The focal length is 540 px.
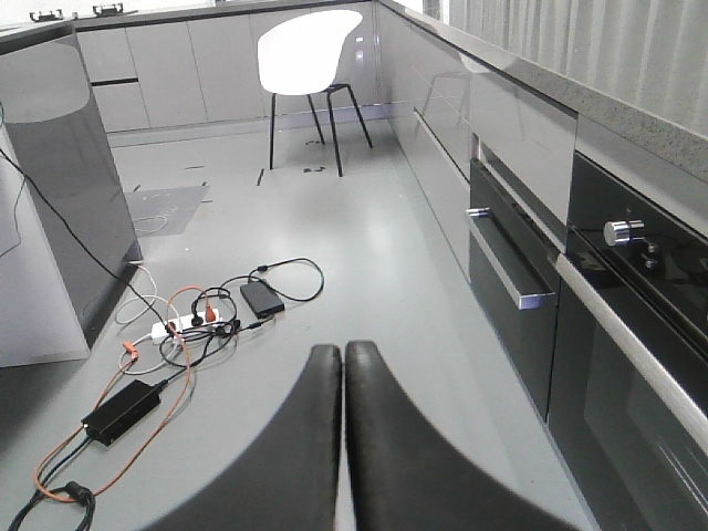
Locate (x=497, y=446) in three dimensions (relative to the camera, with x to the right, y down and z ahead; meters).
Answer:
(0.349, 0.453, 1.228)

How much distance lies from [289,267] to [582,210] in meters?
1.375

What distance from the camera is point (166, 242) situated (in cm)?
236.2

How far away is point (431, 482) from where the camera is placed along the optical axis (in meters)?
0.067

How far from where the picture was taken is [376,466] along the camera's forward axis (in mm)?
72

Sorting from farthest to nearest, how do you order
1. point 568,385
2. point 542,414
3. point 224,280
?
point 224,280
point 542,414
point 568,385

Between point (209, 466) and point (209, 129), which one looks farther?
point (209, 129)

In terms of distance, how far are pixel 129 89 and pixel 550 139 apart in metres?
3.394

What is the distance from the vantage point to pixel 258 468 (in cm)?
7.1

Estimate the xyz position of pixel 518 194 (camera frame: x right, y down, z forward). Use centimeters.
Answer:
(36.1, -10.0, 111.4)

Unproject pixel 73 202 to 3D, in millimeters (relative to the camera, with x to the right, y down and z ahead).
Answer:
(-819, -124, 1688)

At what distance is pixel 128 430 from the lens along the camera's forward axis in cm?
137.3

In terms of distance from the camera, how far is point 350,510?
1115 millimetres

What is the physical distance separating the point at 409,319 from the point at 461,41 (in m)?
0.818

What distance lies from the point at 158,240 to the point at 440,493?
8.045 feet

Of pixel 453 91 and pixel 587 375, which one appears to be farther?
pixel 453 91

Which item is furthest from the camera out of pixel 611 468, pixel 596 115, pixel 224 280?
pixel 224 280

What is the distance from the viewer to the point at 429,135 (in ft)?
6.791

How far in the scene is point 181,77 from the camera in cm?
363.7

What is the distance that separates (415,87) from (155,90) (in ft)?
7.106

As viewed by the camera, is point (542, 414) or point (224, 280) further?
point (224, 280)

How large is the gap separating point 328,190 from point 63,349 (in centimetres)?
144.6

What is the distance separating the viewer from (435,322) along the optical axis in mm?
1668
